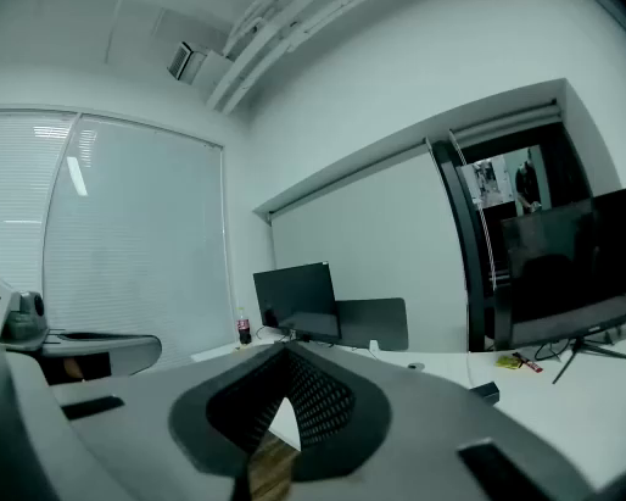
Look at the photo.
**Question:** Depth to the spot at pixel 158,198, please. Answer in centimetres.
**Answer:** 96.5

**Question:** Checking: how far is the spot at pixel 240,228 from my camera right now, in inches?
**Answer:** 56.3

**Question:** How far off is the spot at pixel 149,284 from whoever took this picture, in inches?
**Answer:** 32.9

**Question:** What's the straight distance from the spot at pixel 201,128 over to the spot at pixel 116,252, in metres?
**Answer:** 1.280

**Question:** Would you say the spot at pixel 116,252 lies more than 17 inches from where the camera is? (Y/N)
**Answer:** Y

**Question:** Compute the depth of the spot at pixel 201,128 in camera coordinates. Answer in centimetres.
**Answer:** 130.6

